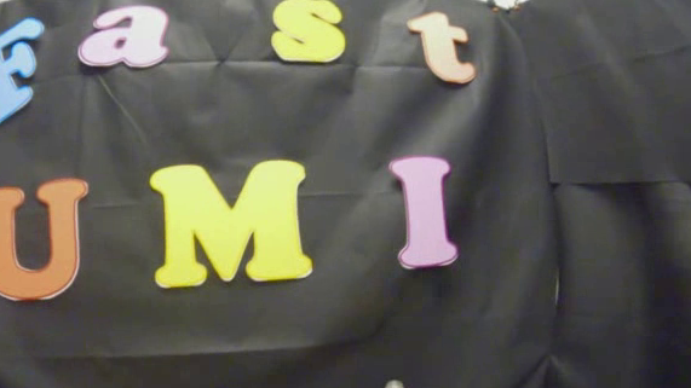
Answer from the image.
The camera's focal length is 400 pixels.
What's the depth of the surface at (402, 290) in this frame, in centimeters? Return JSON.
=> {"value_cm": 91.2}
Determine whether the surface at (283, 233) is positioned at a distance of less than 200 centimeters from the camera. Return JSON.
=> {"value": true}
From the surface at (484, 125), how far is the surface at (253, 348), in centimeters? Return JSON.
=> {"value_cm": 87.8}
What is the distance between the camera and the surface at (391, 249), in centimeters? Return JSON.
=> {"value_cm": 92.4}
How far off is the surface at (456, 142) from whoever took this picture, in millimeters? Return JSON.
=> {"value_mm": 1012}
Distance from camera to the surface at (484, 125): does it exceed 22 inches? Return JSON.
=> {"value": true}
